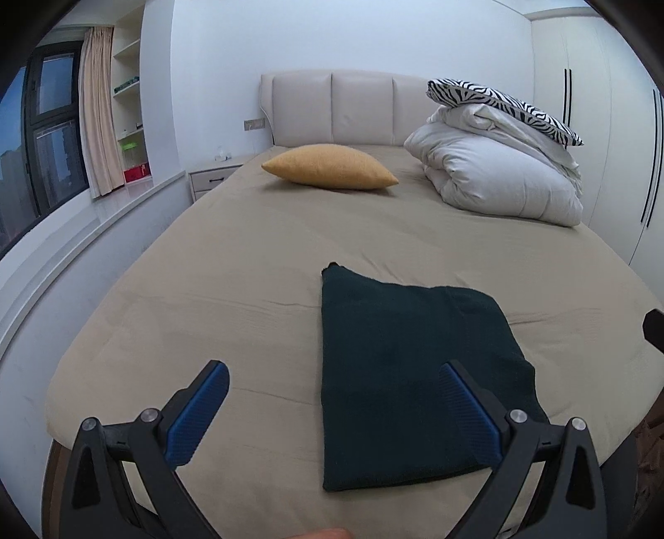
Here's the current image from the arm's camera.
Taking 4 inches as the threshold, is the spot at <426, 375> beyond it from the camera? Write 1 for yes and 0 for no. -> 1
Taking 9.8 inches as the threshold, is the spot at <307, 280> beyond it from the camera? Write 1 for yes and 0 for no. -> 1
Taking 5 inches as the threshold, is the spot at <433, 341> beyond it from the camera? Write 1 for yes and 0 for no. -> 1
Taking 40 inches as the threshold, is the spot at <326, 275> beyond it from the camera? Write 1 for yes and 0 for no. -> 0
